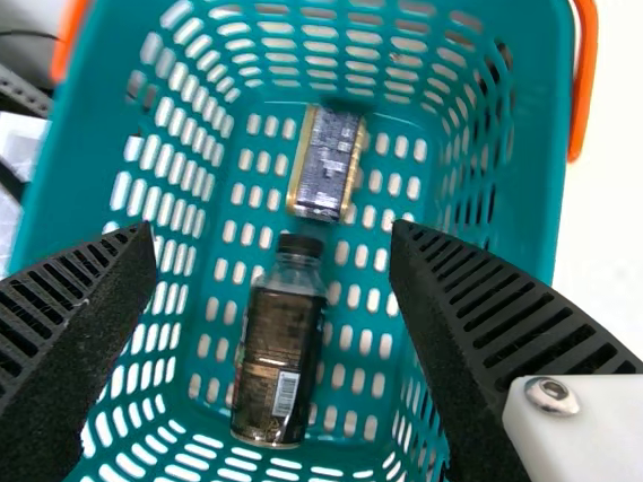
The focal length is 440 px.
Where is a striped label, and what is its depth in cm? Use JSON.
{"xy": [285, 394], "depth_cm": 33.0}
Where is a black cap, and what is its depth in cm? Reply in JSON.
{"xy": [302, 246], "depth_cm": 36.1}
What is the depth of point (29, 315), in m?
0.091
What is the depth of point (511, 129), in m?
0.254
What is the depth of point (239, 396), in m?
0.340
